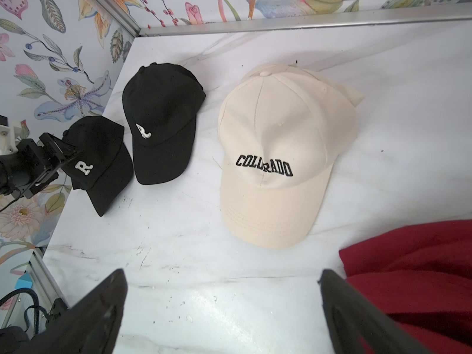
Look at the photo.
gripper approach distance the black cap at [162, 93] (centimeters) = 31.8
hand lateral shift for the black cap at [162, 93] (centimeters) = left by 11.1
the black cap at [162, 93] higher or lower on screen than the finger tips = higher
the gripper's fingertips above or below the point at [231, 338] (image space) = above
